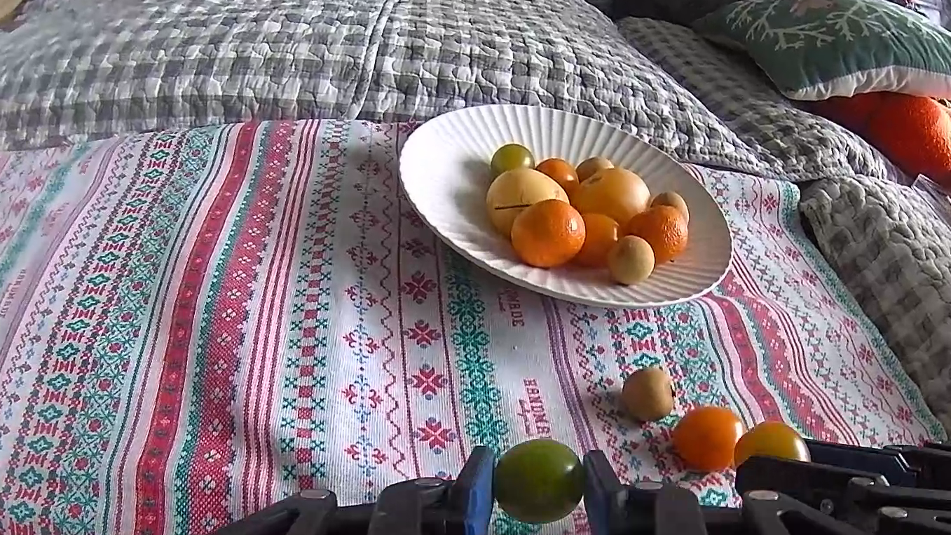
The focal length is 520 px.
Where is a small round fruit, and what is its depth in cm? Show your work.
Location: (539, 475)
Opposite edges: (538, 439), (538, 523)
Size in pixels = 523 - 439 = 84 px
True size ≈ 2.4 cm
Distance from the camera = focal length × true size / size in pixels = 520 × 2.4 / 84 = 14.9 cm
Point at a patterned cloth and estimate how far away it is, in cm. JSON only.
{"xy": [231, 320], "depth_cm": 21.5}
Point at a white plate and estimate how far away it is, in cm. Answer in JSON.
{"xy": [446, 159], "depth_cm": 31.2}
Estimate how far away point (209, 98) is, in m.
0.308
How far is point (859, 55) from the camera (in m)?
0.460
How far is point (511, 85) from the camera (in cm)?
39.4
